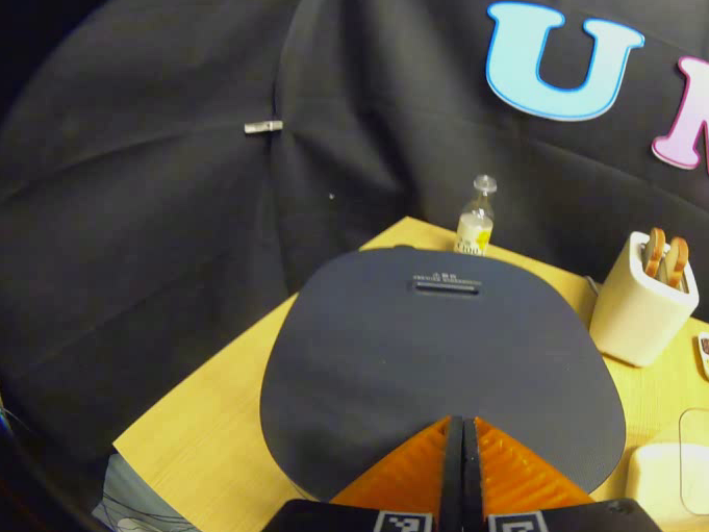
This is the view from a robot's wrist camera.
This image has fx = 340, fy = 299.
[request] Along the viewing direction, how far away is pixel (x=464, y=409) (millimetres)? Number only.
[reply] 154
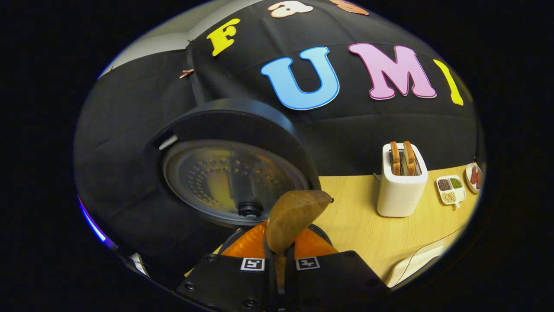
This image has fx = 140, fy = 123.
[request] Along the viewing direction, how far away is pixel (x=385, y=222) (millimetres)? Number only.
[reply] 274
